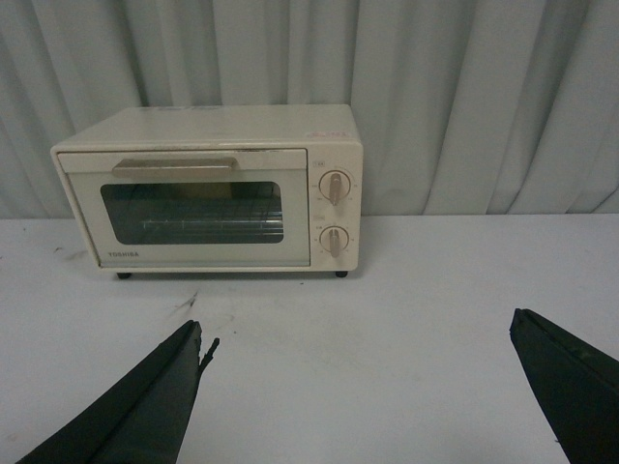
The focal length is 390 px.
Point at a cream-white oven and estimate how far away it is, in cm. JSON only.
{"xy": [254, 161], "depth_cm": 42.5}
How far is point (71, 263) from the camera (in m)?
0.591
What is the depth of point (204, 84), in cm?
57.1
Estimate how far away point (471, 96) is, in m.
0.560
